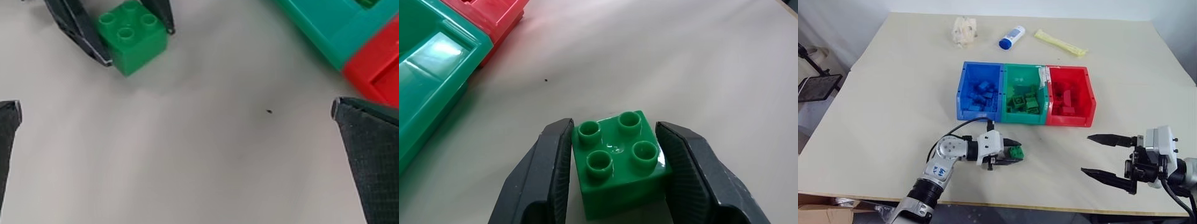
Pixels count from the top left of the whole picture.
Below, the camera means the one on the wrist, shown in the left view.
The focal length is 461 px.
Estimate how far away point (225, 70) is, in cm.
26.9
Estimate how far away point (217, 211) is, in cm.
20.9
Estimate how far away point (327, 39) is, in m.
0.233
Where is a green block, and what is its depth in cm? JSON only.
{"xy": [131, 32], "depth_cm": 24.7}
